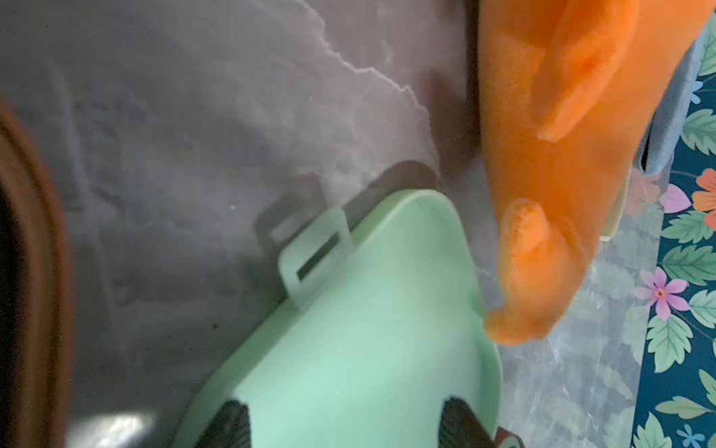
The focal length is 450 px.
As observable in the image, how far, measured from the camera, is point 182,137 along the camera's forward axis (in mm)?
82

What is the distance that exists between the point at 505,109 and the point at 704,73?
59.3cm

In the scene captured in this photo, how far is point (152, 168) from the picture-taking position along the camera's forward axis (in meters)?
0.08

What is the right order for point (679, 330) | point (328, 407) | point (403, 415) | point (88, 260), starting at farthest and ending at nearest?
point (679, 330) → point (403, 415) → point (328, 407) → point (88, 260)

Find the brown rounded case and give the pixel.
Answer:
(41, 193)

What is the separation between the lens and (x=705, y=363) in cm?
61.1

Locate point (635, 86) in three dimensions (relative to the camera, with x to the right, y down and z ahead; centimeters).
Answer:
(7.2, -3.4, 11.5)

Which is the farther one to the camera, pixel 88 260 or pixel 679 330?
pixel 679 330

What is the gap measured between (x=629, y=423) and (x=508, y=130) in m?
0.61

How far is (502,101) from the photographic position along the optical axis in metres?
0.13

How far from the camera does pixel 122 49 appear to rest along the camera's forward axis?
0.231ft

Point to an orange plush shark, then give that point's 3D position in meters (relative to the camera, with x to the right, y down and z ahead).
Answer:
(568, 38), at (0.051, -0.043, 0.106)

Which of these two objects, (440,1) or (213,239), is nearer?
(213,239)

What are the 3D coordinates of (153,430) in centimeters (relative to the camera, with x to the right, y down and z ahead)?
(-3.9, 3.6, 9.1)

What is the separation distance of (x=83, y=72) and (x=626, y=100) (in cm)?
12.3

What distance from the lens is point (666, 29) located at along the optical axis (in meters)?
0.11

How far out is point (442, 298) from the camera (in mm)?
158

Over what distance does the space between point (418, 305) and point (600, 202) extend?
0.198 ft

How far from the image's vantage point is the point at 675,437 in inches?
25.59
